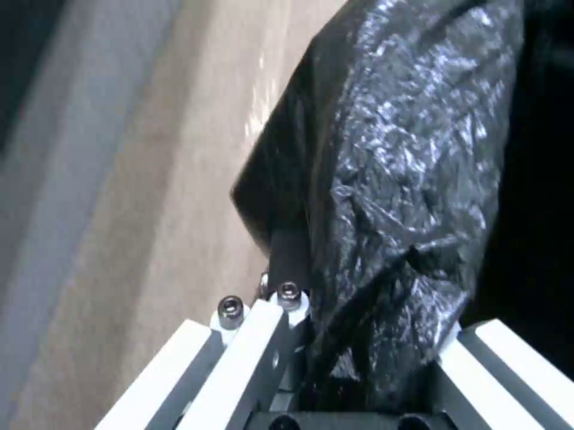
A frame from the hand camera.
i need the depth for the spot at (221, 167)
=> 44.7 centimeters
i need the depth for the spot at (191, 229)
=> 41.7 centimeters
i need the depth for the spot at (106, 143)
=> 43.0 centimeters
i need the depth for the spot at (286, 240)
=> 12.7 centimeters
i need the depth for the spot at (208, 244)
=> 41.1 centimeters
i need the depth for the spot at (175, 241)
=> 41.1 centimeters
